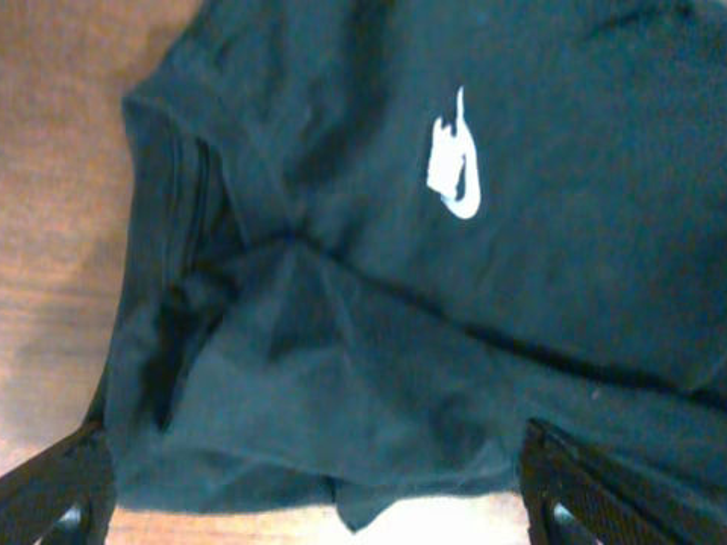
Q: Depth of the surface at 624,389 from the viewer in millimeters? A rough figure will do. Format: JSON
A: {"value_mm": 226}
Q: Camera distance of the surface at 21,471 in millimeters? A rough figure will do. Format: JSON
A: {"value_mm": 68}
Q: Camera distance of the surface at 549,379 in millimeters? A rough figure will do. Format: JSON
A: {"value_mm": 214}
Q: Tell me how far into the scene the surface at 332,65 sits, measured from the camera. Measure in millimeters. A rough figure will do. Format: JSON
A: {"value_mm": 186}
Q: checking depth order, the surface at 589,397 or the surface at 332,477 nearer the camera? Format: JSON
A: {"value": "surface at 332,477"}
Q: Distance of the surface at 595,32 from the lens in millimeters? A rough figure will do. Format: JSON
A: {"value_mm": 225}
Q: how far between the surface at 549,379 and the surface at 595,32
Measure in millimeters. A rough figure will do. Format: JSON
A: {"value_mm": 153}
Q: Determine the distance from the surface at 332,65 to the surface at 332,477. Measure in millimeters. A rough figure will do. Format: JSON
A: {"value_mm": 155}
